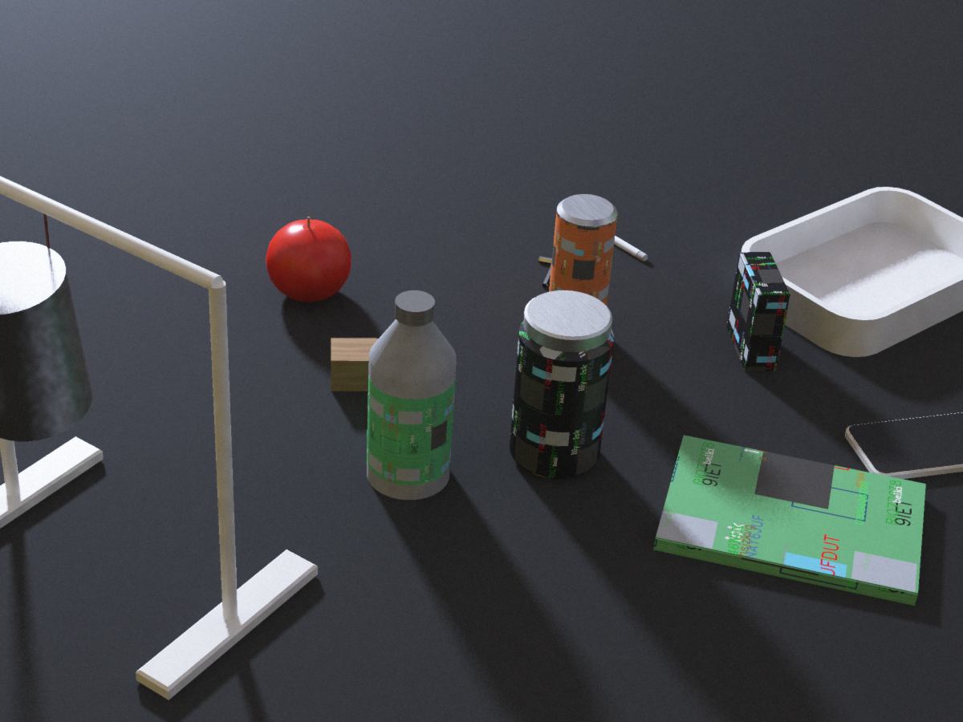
How far away does the box at <757, 311> sit from the point where this was shot?
[A] 1.5 m [B] 2.5 m [C] 4.4 m [D] 7.5 m
[A] 1.5 m
What's the distance from my viewpoint to the hex key at <547, 275>?
[A] 1.6 m [B] 3.3 m [C] 0.8 m
[A] 1.6 m
Give the 3D distance separating the surface at <835, 493> and the box at <757, 311>.
[A] 0.2 m [B] 0.4 m
[A] 0.2 m
Give the depth of the tray at <868, 269> relative to the camera.
[A] 2.4 m [B] 1.7 m [C] 3.6 m
[B] 1.7 m
Let me know the depth of the surface at <869, 349>.
[A] 0.8 m [B] 2.8 m [C] 1.5 m [D] 5.2 m
[C] 1.5 m
How far from the camera would you say the can at <583, 245> is?
[A] 3.1 m [B] 1.5 m
[B] 1.5 m
